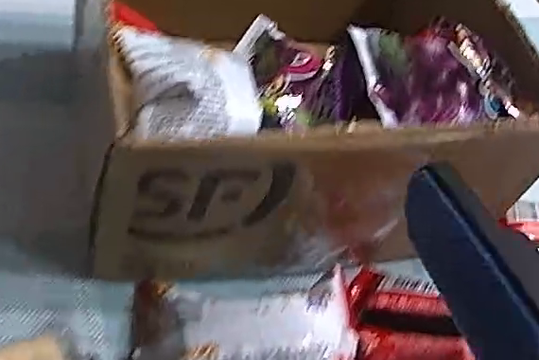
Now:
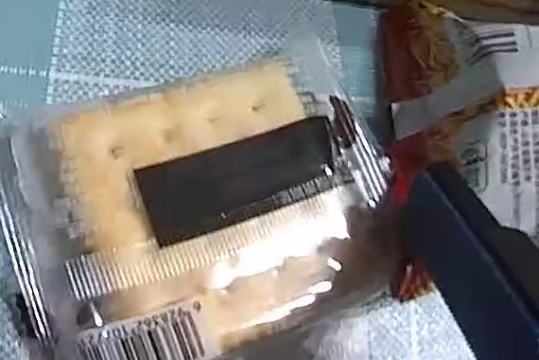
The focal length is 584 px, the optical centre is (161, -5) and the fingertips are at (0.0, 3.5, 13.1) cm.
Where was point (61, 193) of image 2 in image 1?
out of view
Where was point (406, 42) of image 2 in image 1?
[149, 307]
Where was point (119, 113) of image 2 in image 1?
out of view
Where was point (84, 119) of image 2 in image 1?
out of view
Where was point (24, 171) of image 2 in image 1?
out of view
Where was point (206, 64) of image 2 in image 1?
[9, 335]
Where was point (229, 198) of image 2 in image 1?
out of view
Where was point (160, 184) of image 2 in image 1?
out of view
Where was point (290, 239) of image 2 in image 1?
out of view
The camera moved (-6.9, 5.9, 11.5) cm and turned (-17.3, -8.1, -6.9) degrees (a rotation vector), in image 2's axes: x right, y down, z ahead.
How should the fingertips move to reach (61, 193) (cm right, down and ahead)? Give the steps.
Same point in image 1: out of view, so can't triangulate
Depth by eye ≈ 14.4 cm
Right of the camera ≈ -2.6 cm
Down from the camera ≈ 5.1 cm
From the fingertips = (right, down, depth) − fingertips = (-2.6, 5.1, 14.4) − (0.0, 3.5, 13.1) = (-2.6, 1.6, 1.3) cm
Between the fingers? no
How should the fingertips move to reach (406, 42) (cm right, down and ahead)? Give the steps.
Same point in image 1: (149, 307)
Lens distortion: too large to triangulate
Depth by eye ≈ 19.7 cm
Right of the camera ≈ 8.8 cm
Down from the camera ≈ 1.7 cm
From the fingertips = (right, down, depth) − fingertips = (8.8, 1.7, 19.7) − (0.0, 3.5, 13.1) = (8.8, -1.8, 6.6) cm
Between the fingers? no
